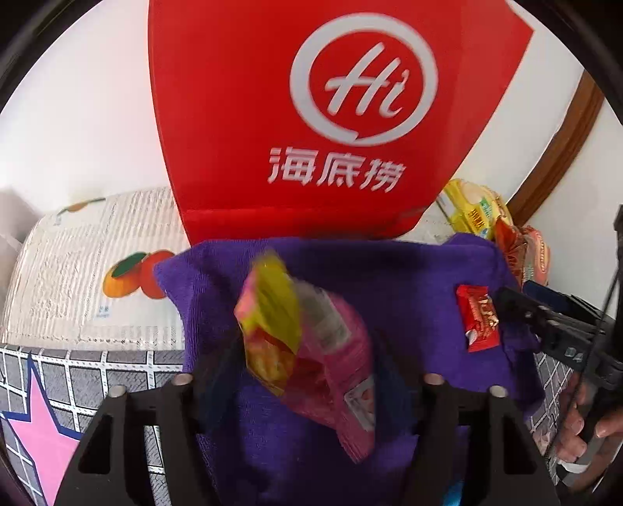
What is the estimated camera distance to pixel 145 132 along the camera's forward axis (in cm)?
17.4

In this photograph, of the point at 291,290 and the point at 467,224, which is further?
the point at 467,224

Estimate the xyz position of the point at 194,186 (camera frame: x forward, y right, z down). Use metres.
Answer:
(0.141, -0.075, -0.056)

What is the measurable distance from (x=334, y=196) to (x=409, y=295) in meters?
0.114

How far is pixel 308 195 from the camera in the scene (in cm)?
16.7

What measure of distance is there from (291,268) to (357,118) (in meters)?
0.115

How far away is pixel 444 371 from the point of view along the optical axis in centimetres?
17.8

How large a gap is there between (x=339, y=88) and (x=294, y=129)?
3.5 cm

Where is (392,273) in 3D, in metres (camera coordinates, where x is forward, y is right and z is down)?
(0.208, 0.077, 0.002)

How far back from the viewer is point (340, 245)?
187 millimetres

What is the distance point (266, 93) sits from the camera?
0.313ft

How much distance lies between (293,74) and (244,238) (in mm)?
131

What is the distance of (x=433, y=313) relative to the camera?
0.674ft

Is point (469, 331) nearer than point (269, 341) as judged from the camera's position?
No

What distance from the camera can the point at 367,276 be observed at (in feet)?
0.663

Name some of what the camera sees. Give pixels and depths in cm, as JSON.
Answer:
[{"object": "red bag", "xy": [312, 116], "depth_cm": 11.2}, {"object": "pink packet", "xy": [335, 362], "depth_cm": 8.9}]

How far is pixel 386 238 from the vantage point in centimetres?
23.3

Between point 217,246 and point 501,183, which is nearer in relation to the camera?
point 217,246
